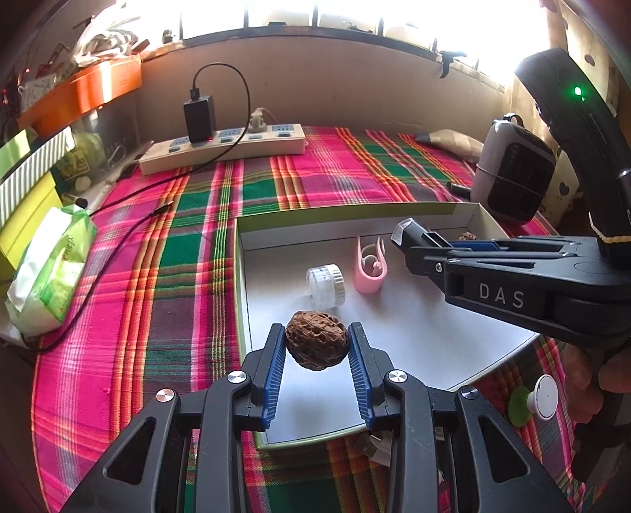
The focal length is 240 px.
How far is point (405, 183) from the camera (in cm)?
28.2
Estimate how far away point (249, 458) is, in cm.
9.8
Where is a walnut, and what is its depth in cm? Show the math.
Location: (316, 341)
Opposite edges: (286, 341), (348, 341)
Size in pixels = 348 - 286 = 62 px
Physical size ≈ 2.8 cm
Distance from the camera = focal length × physical size / size in pixels = 240 × 2.8 / 62 = 10.8 cm
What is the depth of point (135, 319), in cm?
14.3
